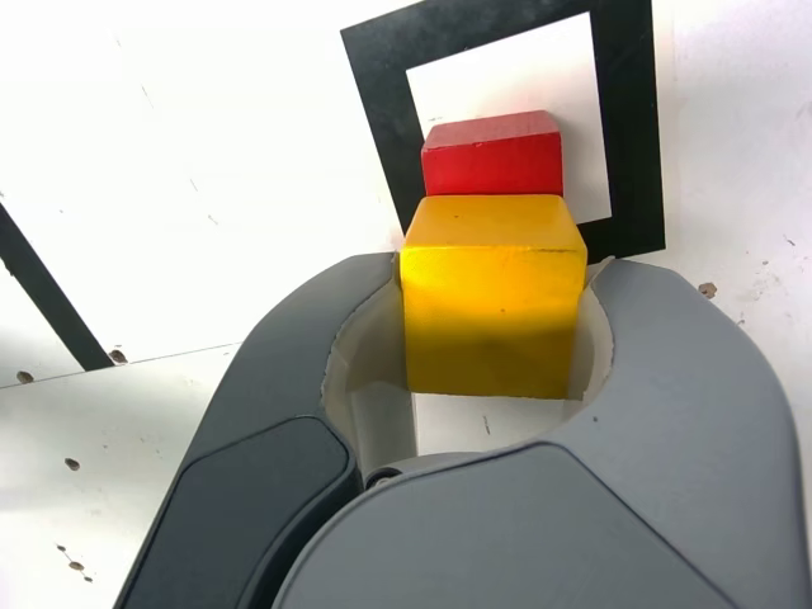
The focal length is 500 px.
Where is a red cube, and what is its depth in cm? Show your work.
Location: (497, 155)
Opposite edges: (421, 152), (561, 152)
Apparent span = 561 - 421 = 140 px
Actual span: about 4.0 cm
Distance = focal length * actual span / apparent span = 500 * 4.0 / 140 = 14.3 cm
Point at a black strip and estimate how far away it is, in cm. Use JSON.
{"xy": [18, 254], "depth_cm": 23.1}
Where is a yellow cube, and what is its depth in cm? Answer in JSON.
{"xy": [491, 263], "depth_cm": 10.2}
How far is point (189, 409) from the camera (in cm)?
26.7
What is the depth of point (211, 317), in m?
0.234
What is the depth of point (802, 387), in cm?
21.3
